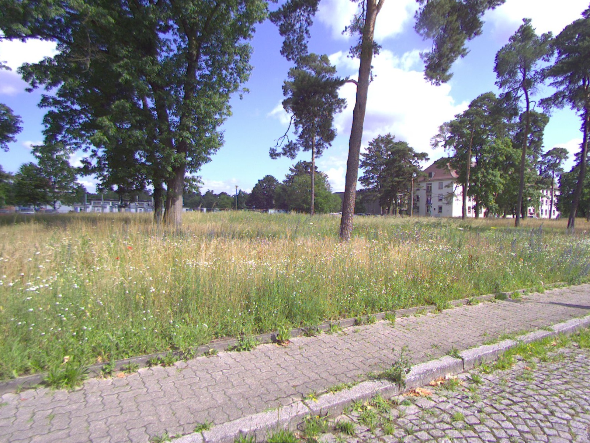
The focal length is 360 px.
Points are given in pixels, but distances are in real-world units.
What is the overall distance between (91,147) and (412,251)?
2287 cm

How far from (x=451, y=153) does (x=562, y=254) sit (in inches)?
2367

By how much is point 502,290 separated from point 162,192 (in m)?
27.2

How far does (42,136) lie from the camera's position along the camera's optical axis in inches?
892

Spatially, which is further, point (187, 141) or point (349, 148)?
point (187, 141)

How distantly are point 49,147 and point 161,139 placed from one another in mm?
6503

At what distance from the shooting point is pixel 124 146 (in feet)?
80.1

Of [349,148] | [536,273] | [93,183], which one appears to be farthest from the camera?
[93,183]

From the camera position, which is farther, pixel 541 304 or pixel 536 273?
pixel 536 273

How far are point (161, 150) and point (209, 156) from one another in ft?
11.9

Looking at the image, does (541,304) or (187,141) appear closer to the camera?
(541,304)

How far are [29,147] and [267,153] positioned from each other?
16609 mm

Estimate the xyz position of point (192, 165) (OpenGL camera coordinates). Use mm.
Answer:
(-7833, 4096, -27375)

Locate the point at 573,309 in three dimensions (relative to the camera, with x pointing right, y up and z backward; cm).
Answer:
(427, -130, -571)

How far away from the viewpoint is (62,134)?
875 inches

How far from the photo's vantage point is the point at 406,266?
21.6 feet

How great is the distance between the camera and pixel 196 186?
27.6 metres

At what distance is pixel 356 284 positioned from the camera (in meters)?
5.37

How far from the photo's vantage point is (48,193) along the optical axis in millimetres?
66166

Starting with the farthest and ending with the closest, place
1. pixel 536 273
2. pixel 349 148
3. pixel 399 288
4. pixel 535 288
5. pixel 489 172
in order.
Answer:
1. pixel 489 172
2. pixel 349 148
3. pixel 536 273
4. pixel 535 288
5. pixel 399 288

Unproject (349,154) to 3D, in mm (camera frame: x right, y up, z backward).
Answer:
(2307, 2772, -15693)

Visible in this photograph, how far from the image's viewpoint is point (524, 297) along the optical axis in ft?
21.1

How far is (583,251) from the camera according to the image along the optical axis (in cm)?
992
